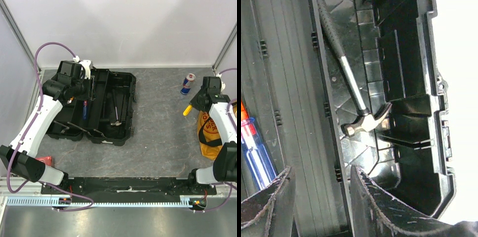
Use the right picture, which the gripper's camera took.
- whats the distance gripper tips -> the blue-and-red screwdriver at pixel [247, 149]
- roughly 12.1 cm
- How distant is the small hammer at pixel [359, 110] from the gripper fingertips?
- roughly 25.5 cm
